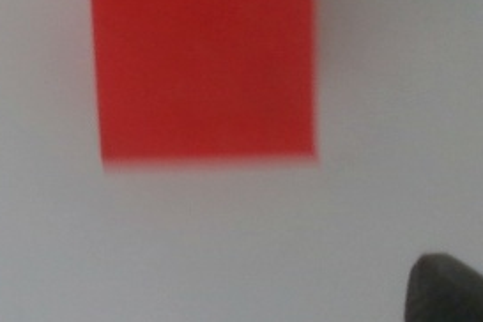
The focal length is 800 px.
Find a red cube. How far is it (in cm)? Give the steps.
Position in the image: (204, 2)
Edges: (96, 49), (313, 45)
Size in pixels = sqrt((313 - 96)^2 + (49 - 45)^2) = 217 px
Physical size ≈ 4.6 cm
Distance from the camera = focal length * physical size / size in pixels = 800 * 4.6 / 217 = 17.0 cm
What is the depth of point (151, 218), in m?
0.234
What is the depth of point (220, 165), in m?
0.231
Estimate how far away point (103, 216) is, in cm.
23.5
